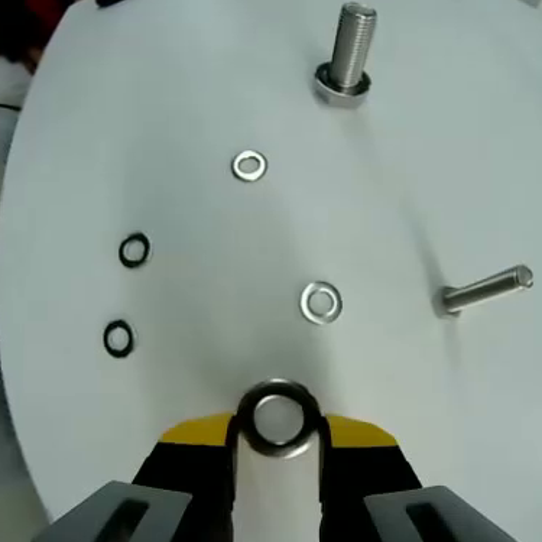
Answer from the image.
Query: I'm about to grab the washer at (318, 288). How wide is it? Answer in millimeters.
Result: About 19mm
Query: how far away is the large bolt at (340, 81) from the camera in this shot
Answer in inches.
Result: About 5.8in
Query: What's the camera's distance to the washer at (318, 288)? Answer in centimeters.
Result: About 13.9cm
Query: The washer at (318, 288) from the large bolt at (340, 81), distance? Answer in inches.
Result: About 4.8in
